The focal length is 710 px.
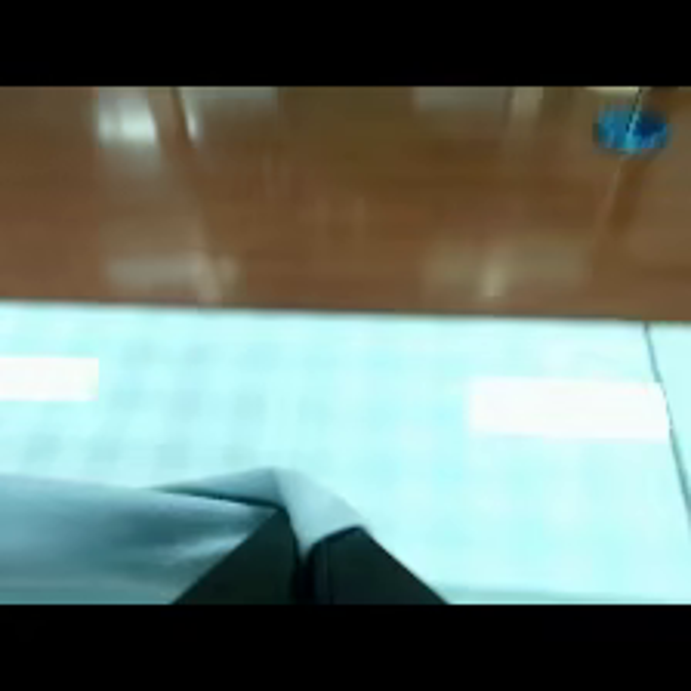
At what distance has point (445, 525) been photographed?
1.772ft

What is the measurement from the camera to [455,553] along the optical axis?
1.724ft

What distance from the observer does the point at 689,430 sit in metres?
0.59
